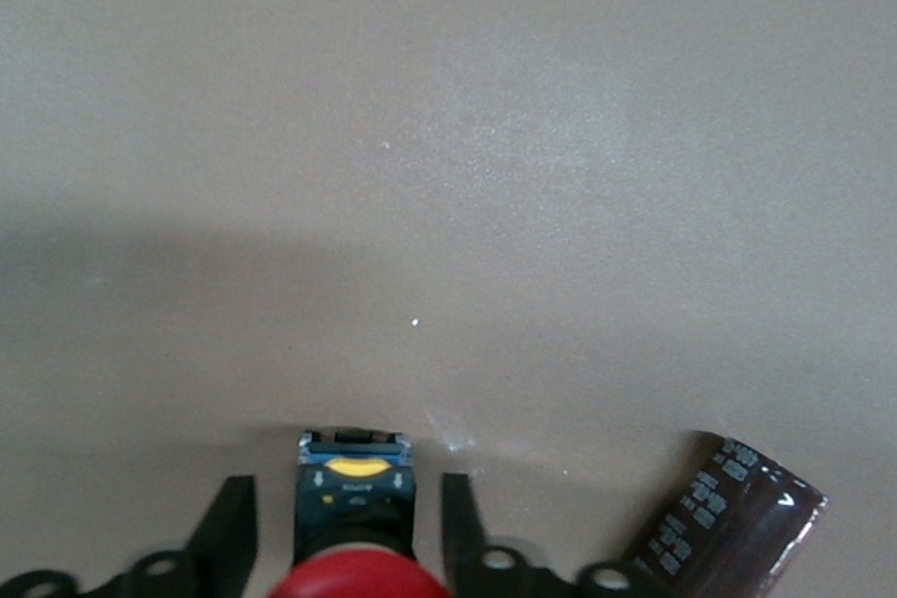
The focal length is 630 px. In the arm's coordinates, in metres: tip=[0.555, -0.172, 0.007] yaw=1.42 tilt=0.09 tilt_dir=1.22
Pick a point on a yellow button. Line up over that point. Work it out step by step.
Yellow button: at (348, 466)
Where the gripper would land: (348, 509)
Offset right in the picture: about 0.000 m
Offset up in the picture: about 0.016 m
Picture right, in the arm's axes = (cos(yaw), sin(yaw)) = (cos(1.42), sin(1.42)) = (0.150, 0.989)
Picture up, in the arm's axes = (-sin(yaw), cos(yaw)) = (-0.989, 0.150)
Move = offset right * picture right + offset up * picture up = 0.000 * (0.150, 0.989) + 0.016 * (-0.989, 0.150) = (-0.016, 0.002) m
Target = tip + move = (0.555, -0.172) + (-0.016, 0.002) = (0.539, -0.170) m
Length of the move = sqrt((-0.016)^2 + 0.002^2) = 0.016 m
Lined up before moving (within 0.02 m)? 0.016 < 0.02, so yes
